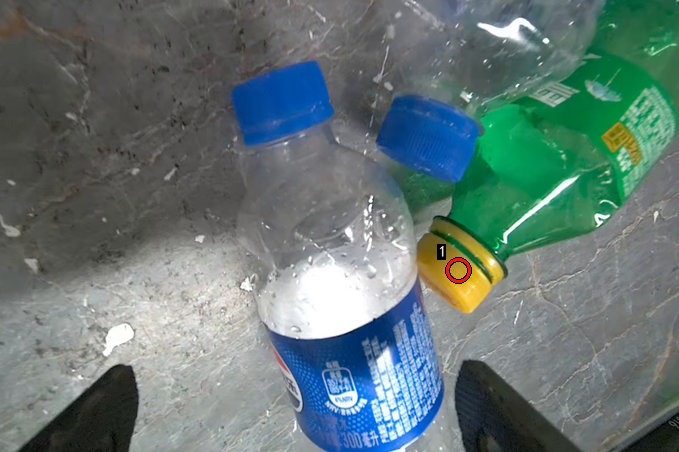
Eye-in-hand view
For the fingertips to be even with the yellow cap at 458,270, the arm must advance 4cm.
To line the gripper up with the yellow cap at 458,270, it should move 6cm right and 0cm up.
